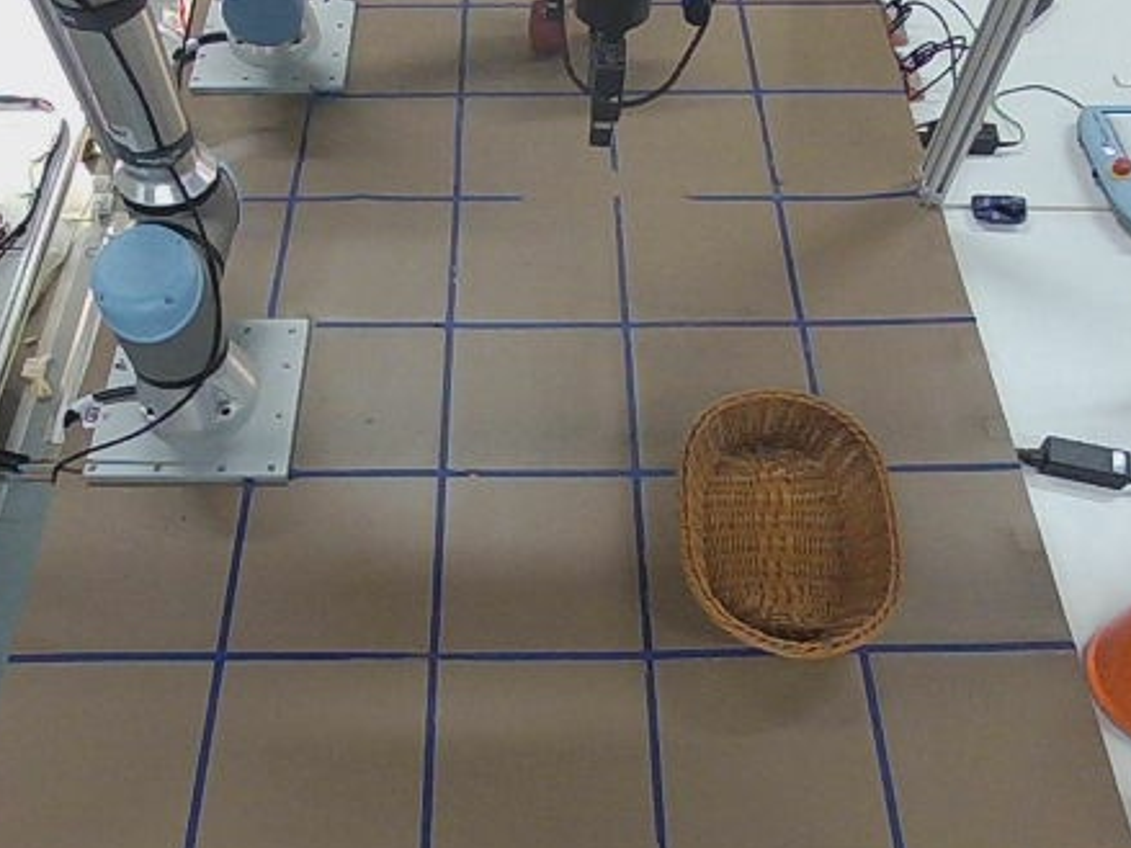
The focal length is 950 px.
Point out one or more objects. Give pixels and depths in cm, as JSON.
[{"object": "black power brick", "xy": [1054, 454], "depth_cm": 126.6}, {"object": "small blue device", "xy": [993, 207], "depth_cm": 149.4}, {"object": "woven wicker basket", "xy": [789, 498], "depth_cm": 114.1}]
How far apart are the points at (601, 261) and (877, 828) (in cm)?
82.9
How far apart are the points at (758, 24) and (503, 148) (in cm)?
54.2
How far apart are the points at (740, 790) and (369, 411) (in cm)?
65.1
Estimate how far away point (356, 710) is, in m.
1.033
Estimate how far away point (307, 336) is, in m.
1.286
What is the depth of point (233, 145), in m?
1.472
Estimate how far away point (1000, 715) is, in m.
1.025
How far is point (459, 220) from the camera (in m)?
1.401
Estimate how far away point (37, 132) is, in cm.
249.1
